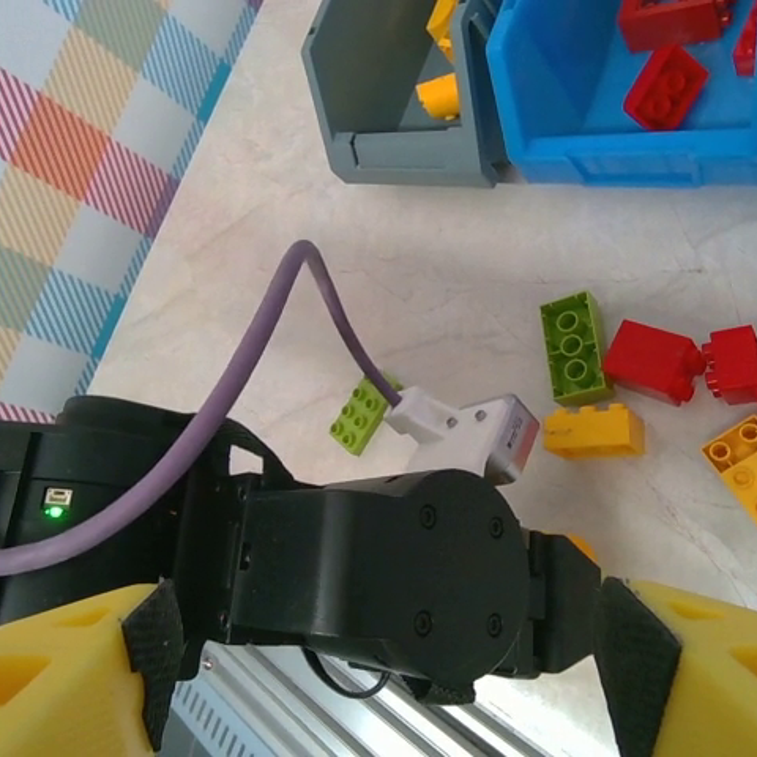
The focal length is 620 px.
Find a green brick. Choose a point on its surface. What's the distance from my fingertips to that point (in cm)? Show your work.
Where the fingertips would meet: pixel (385, 614), depth ≈ 9.3 cm
Green brick: pixel (570, 319), depth ≈ 38.1 cm
Ahead = object depth − fingertip depth = 38.1 − 9.3 = 28.8 cm
Right of the fingertips ≈ 11.8 cm
Down from the fingertips ≈ -7.3 cm
Total distance = √(ahead² + right² + down²) = √(28.8² + 11.8² + (-7.3)²) = 32.0 cm
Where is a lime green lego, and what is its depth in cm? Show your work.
Pixel: (360, 418)
Edges: (343, 406), (378, 428)
Span in the image = √((378 − 343)² + (428 − 406)²) = 41 px
Real span ≈ 3.3 cm
Distance = focal length × real span ÷ span in the image = 620 × 3.3 ÷ 41 = 49.9 cm
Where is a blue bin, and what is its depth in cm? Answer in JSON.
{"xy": [563, 67], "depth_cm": 40.0}
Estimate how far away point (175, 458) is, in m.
0.169
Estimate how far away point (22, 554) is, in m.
0.160
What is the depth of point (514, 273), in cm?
43.4
